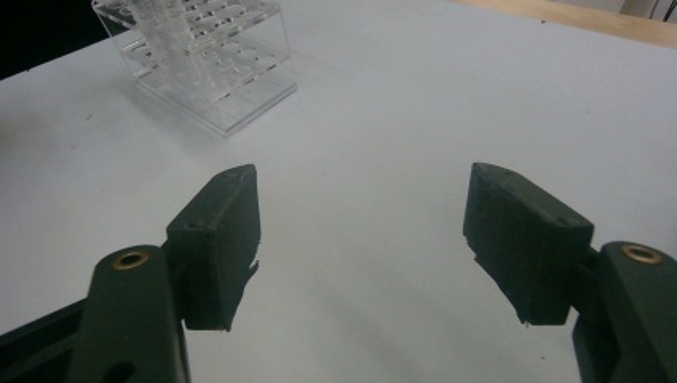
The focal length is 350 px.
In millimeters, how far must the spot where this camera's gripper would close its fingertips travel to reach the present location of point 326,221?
101

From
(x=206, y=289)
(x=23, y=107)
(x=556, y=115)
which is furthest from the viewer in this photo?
(x=23, y=107)

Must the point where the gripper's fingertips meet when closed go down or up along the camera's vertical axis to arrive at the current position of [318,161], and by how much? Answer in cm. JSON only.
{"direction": "up", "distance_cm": 2.7}

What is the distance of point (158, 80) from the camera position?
0.337 m

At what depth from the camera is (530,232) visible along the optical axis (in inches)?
2.98

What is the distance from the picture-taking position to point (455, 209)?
207 millimetres

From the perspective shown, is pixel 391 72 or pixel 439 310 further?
pixel 391 72

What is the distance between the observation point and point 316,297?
0.590ft

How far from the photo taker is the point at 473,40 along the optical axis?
0.332m

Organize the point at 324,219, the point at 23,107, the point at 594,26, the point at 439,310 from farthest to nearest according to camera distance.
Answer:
1. the point at 594,26
2. the point at 23,107
3. the point at 324,219
4. the point at 439,310

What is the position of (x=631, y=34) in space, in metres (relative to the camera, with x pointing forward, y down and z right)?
(0.347, -0.158, 0.295)

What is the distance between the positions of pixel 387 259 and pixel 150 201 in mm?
164

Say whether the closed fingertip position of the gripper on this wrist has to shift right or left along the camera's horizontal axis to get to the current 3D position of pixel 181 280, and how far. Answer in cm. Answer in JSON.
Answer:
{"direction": "left", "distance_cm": 4.0}

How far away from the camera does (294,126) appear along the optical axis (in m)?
0.274

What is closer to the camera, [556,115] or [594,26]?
[556,115]

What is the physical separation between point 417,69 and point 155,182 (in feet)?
0.770

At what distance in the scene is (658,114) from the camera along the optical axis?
0.243 m

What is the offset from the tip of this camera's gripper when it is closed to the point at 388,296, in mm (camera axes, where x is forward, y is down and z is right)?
(64, 47, 17)

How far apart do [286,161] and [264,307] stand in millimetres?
107

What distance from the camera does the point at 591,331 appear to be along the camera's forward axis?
0.214 ft

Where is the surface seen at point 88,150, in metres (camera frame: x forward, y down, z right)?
(0.279, -0.033, -0.202)

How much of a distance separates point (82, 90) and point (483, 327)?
407 mm

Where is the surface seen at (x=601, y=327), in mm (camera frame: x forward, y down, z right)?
(63, 25, 48)

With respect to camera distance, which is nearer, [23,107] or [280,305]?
[280,305]

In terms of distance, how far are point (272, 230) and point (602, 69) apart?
294mm

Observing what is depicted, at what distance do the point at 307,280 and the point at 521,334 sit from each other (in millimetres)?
106

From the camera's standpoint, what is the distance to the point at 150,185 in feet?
0.807
